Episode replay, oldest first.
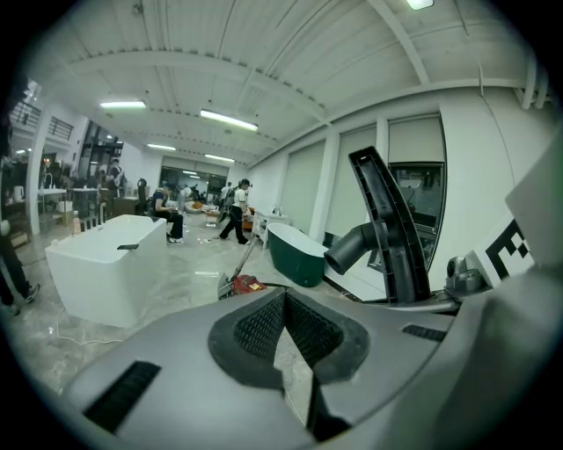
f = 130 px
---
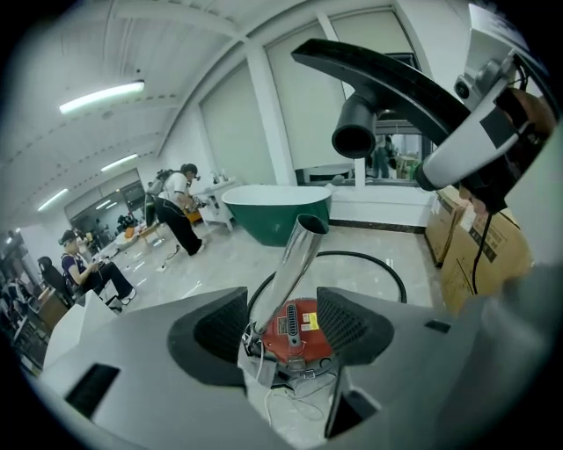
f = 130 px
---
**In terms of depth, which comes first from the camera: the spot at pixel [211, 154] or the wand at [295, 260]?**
wand at [295, 260]

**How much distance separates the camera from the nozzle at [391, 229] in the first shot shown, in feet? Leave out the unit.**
0.4

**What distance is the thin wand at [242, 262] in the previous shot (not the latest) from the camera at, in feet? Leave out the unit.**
2.9

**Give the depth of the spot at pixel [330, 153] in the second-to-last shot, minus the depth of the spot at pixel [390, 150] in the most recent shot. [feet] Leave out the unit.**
3.2

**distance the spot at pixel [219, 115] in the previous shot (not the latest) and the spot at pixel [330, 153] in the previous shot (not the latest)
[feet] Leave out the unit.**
7.2

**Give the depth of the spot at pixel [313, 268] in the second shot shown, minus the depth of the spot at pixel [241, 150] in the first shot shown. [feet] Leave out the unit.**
-11.9

